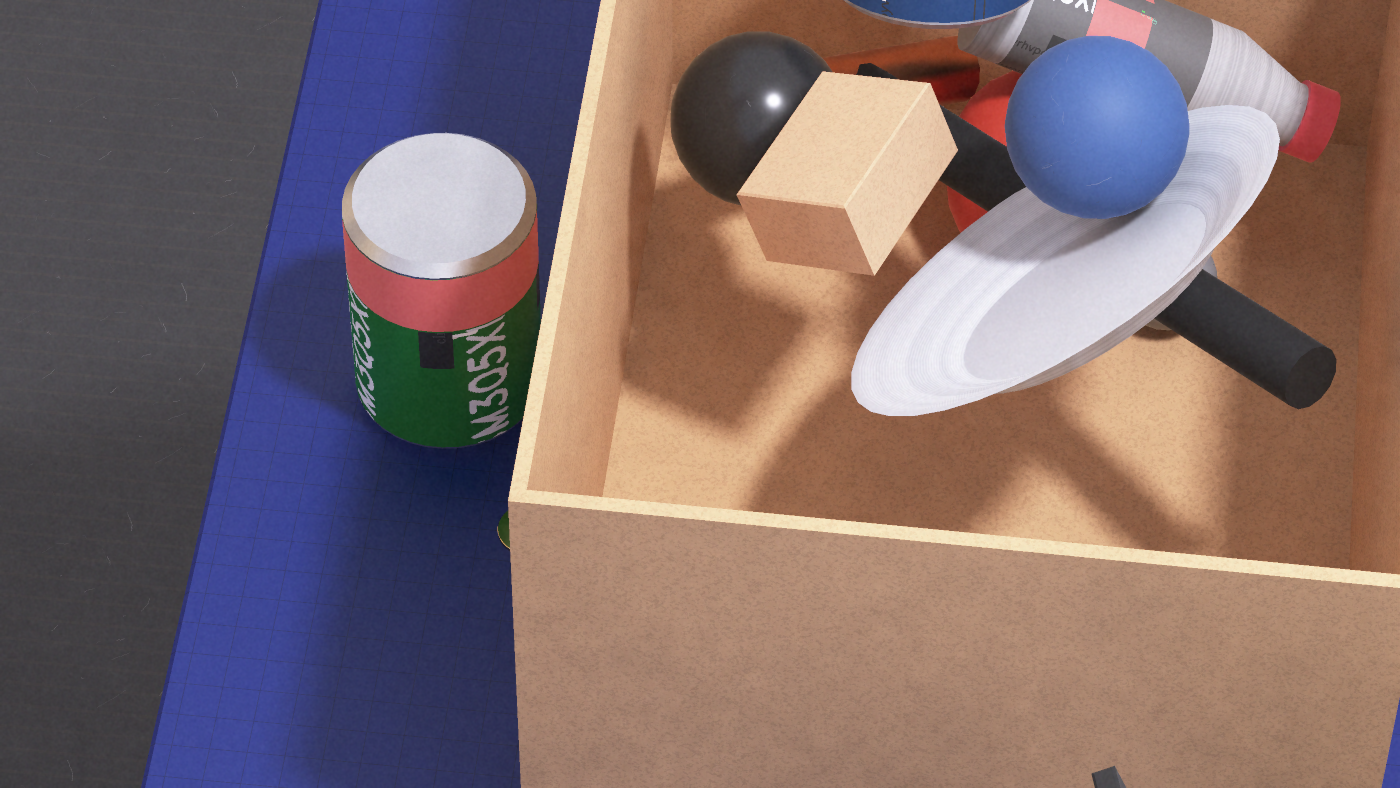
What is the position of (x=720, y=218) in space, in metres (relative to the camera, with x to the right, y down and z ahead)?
(0.008, -0.072, 1.930)

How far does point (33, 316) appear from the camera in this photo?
2710mm

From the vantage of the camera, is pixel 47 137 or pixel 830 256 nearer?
pixel 830 256

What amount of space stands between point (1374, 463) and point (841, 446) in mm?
226

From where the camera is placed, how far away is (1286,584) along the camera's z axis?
154.5 centimetres

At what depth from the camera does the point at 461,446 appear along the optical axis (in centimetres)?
185.1

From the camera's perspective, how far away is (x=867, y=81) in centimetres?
174.6

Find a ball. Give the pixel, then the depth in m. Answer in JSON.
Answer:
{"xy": [738, 105], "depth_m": 1.758}

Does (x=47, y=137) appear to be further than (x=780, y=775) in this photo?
Yes

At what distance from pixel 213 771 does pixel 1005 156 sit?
37.7cm

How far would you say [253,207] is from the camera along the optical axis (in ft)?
9.065

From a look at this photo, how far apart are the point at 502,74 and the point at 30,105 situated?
88.8 centimetres

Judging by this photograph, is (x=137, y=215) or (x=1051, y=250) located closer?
(x=1051, y=250)

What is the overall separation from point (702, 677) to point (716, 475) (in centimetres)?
23.0

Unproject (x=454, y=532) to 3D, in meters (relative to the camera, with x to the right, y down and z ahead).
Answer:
(-0.095, 0.054, 1.830)

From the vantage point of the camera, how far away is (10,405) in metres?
2.668

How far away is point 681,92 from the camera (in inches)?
69.95

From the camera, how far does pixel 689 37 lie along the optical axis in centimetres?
195.4
